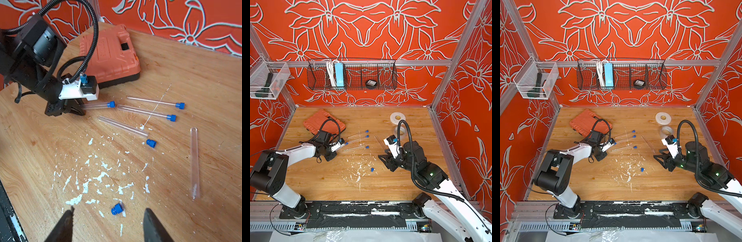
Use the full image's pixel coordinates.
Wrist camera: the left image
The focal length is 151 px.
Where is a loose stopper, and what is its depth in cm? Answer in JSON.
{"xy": [150, 142], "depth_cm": 35.4}
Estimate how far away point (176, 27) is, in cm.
57.6
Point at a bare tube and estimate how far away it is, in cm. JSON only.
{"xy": [194, 163], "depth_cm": 32.0}
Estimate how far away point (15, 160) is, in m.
0.421
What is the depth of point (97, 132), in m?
0.418
